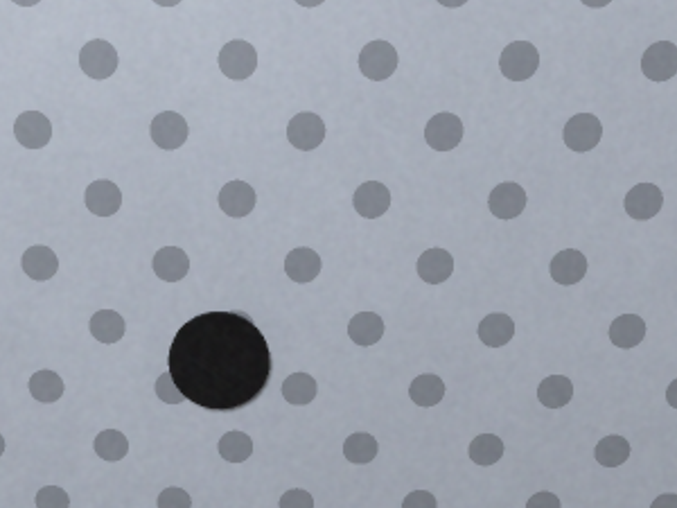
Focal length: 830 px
Input: Please report the distance between the lens and the coin at pixel x=220, y=360.
Output: 20.4 cm.
Input: how far away is the spot at pixel x=630, y=423 from the spot at pixel x=583, y=95
Output: 8.4 cm.
Input: From where this photo was taken, how far away is the spot at pixel x=502, y=220?
Output: 20.7 cm.
